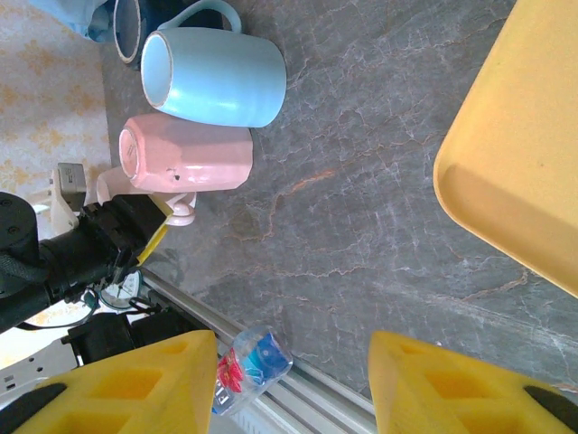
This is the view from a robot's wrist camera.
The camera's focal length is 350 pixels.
(1) If the gripper's shell got scuffed by the light blue mug, which side, right or left in the camera's view, would the scuff least likely be on?
Options: right | left
Solution: right
(2) Where would you grab the yellow tray seen at <507, 167>, its left or right side, to pull it out toward the nearest side edge of the image?
Options: left | right
Solution: right
(3) If the camera were rotated 180 degrees about its viewing axis, would the light blue mug appear to the right of the gripper?
Options: no | yes
Solution: yes
